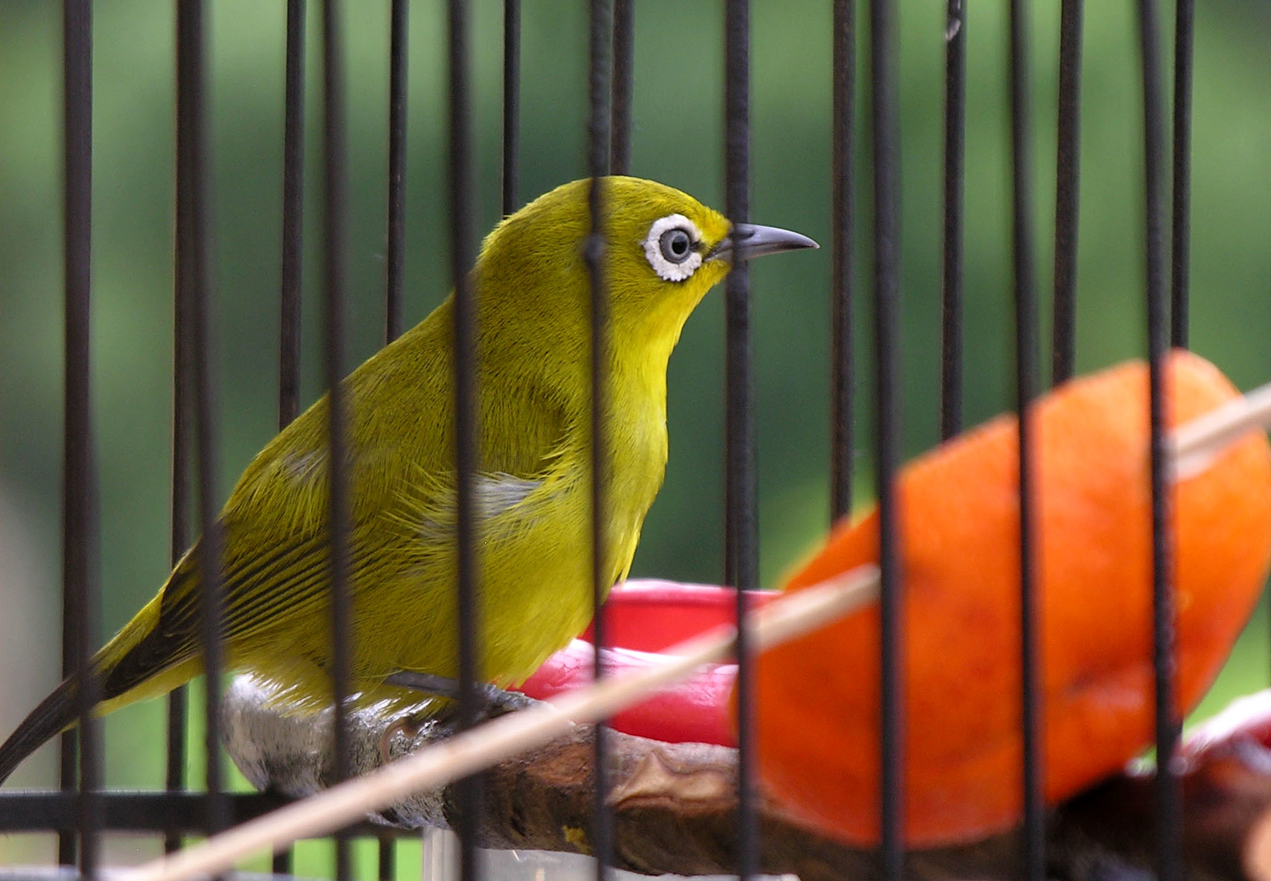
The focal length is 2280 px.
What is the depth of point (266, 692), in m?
0.280
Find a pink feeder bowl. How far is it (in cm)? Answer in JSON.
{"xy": [642, 645], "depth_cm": 25.6}
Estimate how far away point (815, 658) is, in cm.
18.3
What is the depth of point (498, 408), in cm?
28.5
